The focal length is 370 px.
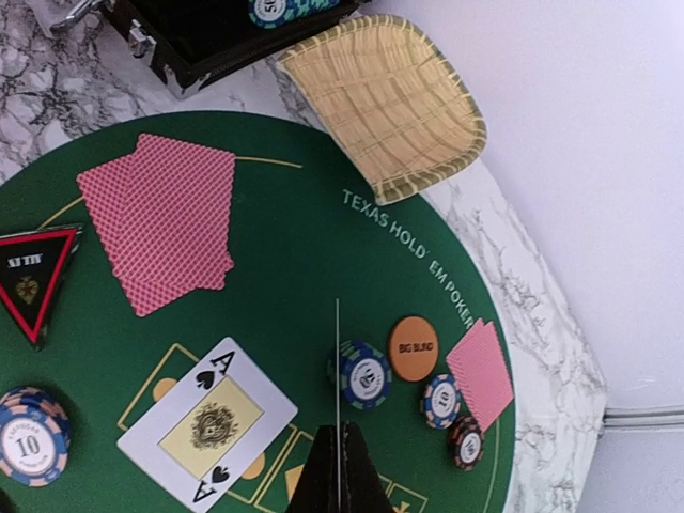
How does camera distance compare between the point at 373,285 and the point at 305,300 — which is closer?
the point at 305,300

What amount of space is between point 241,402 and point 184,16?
0.851ft

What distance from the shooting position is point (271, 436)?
0.195 m

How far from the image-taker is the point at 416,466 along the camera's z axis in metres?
0.242

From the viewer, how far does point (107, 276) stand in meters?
0.168

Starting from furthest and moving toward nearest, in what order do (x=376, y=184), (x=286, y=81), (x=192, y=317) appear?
(x=286, y=81), (x=376, y=184), (x=192, y=317)

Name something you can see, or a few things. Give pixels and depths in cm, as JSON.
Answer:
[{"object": "orange disc", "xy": [413, 348], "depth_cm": 26.1}, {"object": "black-red triangle", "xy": [33, 278], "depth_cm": 13.8}, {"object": "single card", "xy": [260, 402], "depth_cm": 19.7}, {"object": "straw basket", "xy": [385, 102], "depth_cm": 31.1}]

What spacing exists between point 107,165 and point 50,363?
0.113 m

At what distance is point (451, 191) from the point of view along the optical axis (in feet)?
1.127

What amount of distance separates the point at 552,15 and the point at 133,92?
0.364m

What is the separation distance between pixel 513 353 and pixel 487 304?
0.229 feet

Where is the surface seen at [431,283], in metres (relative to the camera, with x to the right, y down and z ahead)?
(0.080, 0.025, 0.293)

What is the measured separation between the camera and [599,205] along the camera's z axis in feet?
1.146

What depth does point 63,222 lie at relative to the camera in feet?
0.525

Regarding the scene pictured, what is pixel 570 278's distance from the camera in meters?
0.434

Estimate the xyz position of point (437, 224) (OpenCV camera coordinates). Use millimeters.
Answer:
(92, -25, 314)

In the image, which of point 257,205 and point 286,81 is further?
point 286,81

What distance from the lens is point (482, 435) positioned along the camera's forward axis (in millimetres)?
275
